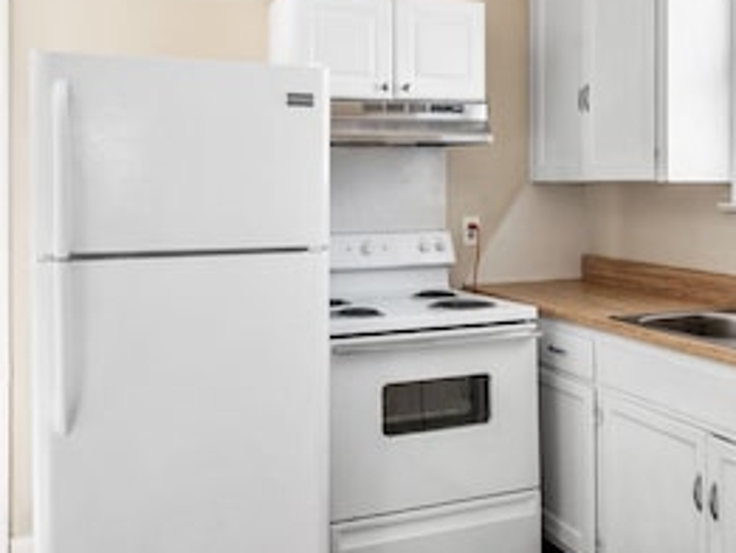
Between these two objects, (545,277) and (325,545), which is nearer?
(325,545)

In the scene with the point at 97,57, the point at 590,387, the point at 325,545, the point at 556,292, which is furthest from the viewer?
the point at 556,292

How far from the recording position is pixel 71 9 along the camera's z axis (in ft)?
8.94

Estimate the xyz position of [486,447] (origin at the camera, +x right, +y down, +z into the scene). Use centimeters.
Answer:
(38, 55, 277)

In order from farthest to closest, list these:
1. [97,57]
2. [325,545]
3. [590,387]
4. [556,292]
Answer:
1. [556,292]
2. [590,387]
3. [325,545]
4. [97,57]

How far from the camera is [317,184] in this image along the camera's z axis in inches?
88.4

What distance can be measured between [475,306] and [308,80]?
3.58 feet

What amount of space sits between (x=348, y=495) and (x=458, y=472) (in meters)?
0.39

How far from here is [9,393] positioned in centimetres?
274

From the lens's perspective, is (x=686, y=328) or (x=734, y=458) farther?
(x=686, y=328)

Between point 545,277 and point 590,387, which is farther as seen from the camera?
point 545,277

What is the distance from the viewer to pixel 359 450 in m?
2.57

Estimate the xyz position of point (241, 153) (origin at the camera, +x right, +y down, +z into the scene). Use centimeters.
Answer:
(-35, -33, 212)

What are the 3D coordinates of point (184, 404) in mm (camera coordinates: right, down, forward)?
(-482, 326, 2100)

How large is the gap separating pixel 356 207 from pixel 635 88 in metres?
1.12

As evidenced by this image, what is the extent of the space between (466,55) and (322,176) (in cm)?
106

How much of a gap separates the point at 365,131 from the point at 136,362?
121 centimetres

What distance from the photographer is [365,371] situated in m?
2.57

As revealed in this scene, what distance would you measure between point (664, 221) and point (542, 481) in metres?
1.15

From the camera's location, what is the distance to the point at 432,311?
9.17 feet

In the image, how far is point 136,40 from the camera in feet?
9.27

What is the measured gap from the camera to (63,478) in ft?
6.53

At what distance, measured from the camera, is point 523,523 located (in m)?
2.85
